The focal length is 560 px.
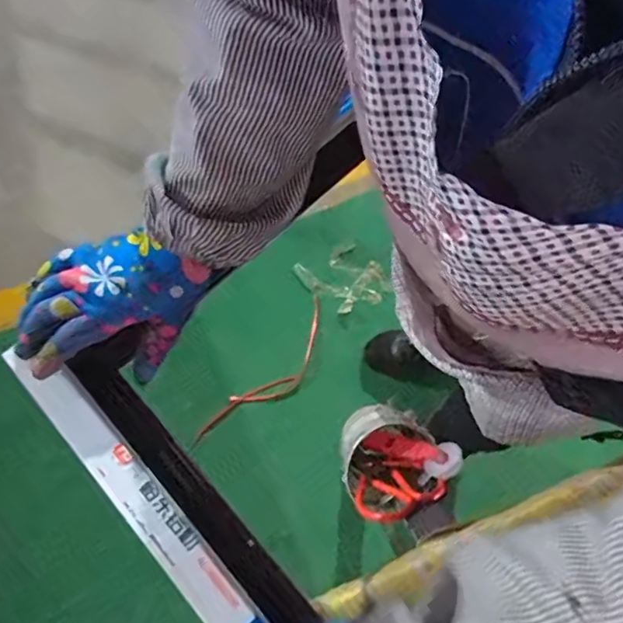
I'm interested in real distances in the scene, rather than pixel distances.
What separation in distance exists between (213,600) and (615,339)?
12.55 inches

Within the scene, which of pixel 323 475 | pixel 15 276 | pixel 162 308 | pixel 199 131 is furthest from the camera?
pixel 15 276

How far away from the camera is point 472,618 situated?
37.3 centimetres

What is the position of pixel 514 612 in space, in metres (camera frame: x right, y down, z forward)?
(0.129, 0.190, 0.358)

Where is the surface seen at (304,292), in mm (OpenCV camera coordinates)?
(-14, -48, 1341)

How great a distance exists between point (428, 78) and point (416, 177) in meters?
0.051

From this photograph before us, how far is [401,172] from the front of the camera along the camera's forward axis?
0.262 metres

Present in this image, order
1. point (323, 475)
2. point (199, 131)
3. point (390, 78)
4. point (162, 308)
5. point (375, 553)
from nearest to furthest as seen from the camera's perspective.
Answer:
point (390, 78) → point (199, 131) → point (162, 308) → point (375, 553) → point (323, 475)

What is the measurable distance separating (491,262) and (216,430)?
1.081 metres

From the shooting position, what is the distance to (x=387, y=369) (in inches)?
48.83

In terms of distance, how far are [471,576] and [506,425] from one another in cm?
30.2

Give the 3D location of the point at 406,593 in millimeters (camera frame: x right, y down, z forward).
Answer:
(73, 213, 433)

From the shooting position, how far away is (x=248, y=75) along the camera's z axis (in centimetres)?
37.2

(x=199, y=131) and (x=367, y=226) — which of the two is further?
(x=367, y=226)

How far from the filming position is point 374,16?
0.209 m

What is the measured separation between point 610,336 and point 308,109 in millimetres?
260

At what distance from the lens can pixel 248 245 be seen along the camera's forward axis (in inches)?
17.02

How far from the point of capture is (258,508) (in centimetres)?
120.1

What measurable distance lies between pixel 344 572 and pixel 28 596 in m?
0.701

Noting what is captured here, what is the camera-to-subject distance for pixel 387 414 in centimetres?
68.6

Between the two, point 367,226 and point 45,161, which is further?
point 45,161

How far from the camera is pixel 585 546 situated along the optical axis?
0.324 m
